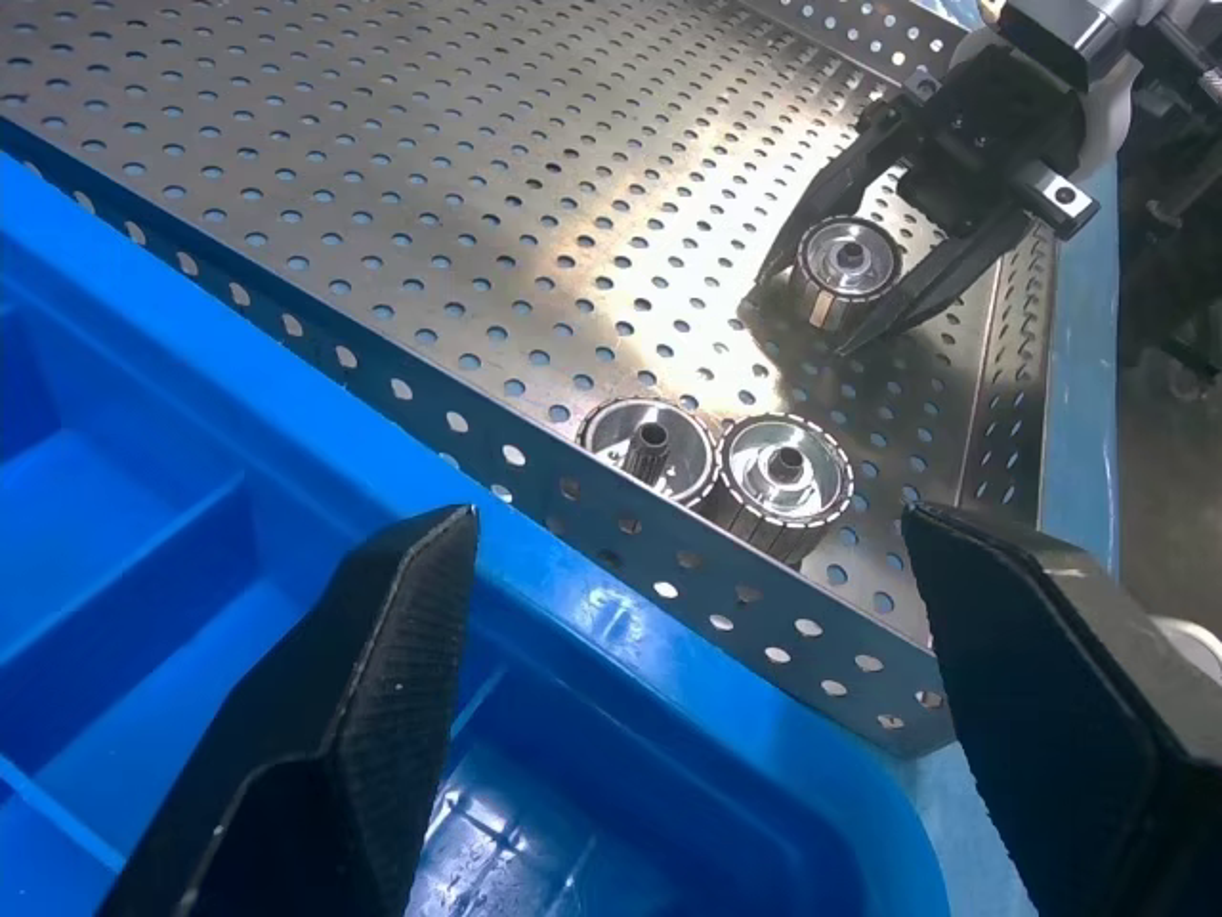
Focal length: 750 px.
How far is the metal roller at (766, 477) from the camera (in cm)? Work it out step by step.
Physical size ~ 3.3 cm
Opposite edges: (720, 454), (838, 513)
Size in the image = sqrt((838 - 720)**2 + (513 - 454)**2) = 132 px
Distance from the camera = focal length * physical size / size in the image = 750 * 3.3 / 132 = 18.8 cm
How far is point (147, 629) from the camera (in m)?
0.127
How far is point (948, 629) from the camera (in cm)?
8.9
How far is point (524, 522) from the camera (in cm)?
11.5
